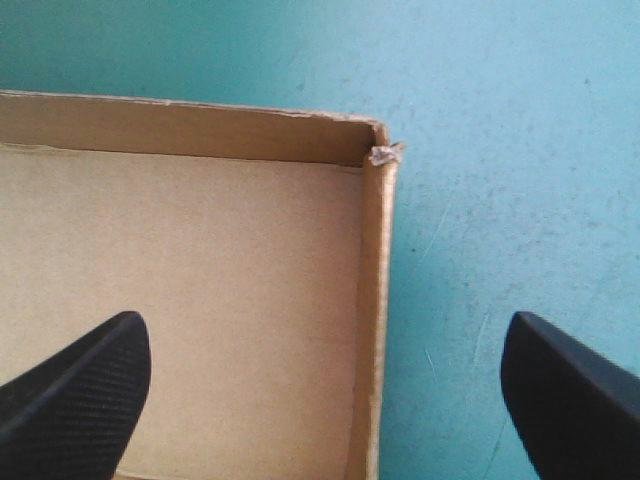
* **the box at pixel column 234, row 224 camera distance (mm):** 268
* **the box at pixel column 234, row 224 offset from gripper (L/R) (mm):** left 48
